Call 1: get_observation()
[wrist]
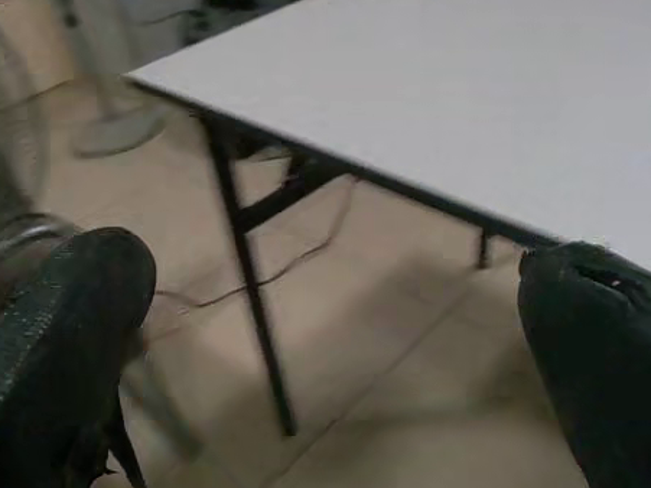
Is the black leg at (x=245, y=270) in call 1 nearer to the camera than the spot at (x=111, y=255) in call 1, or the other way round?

The spot at (x=111, y=255) in call 1

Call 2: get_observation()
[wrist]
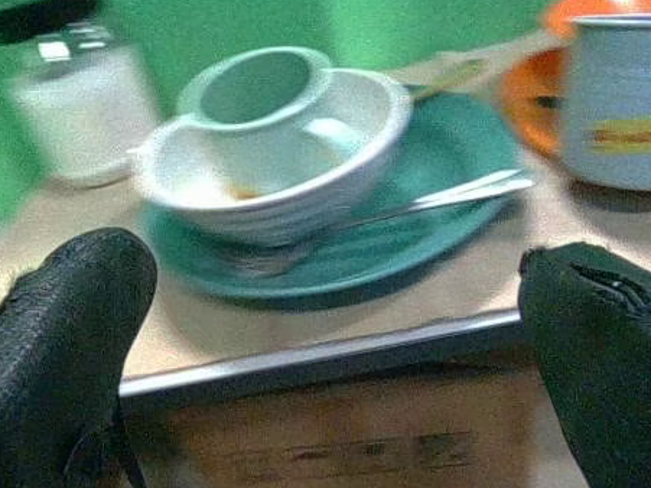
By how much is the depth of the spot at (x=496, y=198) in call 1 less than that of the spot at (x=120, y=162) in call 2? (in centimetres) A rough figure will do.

14 centimeters

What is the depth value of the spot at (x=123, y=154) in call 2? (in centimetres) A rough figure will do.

Roughly 46 centimeters

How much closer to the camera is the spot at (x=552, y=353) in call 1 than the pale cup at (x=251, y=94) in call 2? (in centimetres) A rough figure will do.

26 centimeters

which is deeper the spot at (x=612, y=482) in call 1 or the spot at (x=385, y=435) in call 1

The spot at (x=385, y=435) in call 1

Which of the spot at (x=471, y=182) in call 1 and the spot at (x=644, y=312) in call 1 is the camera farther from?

The spot at (x=471, y=182) in call 1

